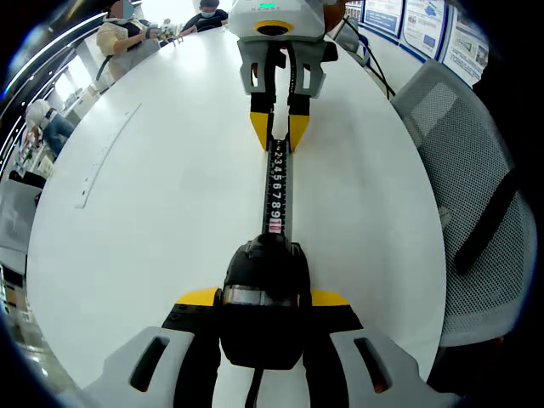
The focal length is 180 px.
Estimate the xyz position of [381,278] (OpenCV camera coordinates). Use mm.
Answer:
(115, 73, 146)

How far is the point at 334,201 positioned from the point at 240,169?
0.369 feet

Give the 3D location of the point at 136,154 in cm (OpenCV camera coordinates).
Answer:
(-22.6, -9.0, 24.1)

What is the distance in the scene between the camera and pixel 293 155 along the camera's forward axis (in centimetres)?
21.0

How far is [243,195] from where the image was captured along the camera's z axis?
0.628 ft

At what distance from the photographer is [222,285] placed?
6.11 inches

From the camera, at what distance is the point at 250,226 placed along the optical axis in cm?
17.7

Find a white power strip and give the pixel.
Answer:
(106, 156)

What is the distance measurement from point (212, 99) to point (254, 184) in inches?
8.35

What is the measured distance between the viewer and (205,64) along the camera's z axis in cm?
38.4

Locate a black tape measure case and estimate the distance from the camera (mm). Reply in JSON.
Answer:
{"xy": [265, 297], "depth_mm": 77}

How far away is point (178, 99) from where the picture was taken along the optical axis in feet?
0.985

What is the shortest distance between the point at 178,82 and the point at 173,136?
24.4 cm

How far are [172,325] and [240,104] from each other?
0.303 meters

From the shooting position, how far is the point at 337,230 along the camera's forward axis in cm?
17.0

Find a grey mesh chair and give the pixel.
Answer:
(476,195)

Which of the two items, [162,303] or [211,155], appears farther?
[211,155]

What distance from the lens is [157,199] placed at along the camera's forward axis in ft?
0.649

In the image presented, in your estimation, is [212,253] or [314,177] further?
[314,177]
